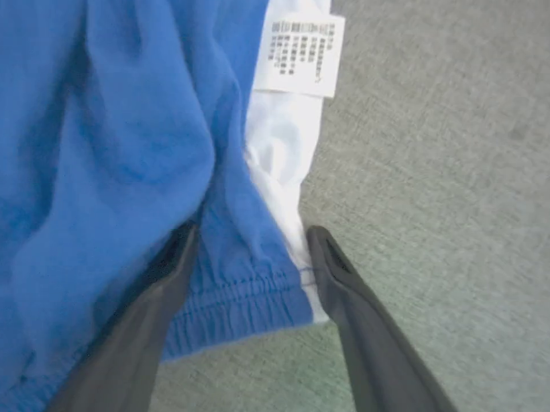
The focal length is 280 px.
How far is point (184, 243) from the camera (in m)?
0.092
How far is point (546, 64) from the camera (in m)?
0.106
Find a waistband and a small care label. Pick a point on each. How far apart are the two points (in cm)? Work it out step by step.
Waistband: pixel (242, 303), depth ≈ 9.7 cm
Small care label: pixel (302, 55), depth ≈ 10.1 cm
Gap across the image ≈ 9.0 cm
Depth gap = 10.1 - 9.7 = 0.4 cm
Total distance = sqrt(gap across the image^2 + depth gap^2) = sqrt(9.0^2 + 0.4^2) = 9.0 cm
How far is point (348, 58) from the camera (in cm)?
10.6
